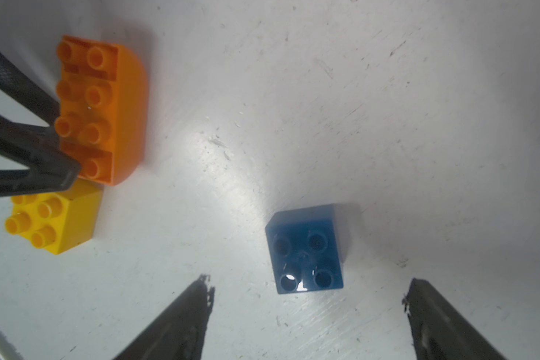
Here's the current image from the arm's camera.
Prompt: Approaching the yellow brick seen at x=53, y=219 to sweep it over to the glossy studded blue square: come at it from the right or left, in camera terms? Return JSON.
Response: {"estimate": "left"}

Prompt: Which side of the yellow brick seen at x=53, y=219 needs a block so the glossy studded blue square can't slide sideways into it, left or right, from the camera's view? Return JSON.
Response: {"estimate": "right"}

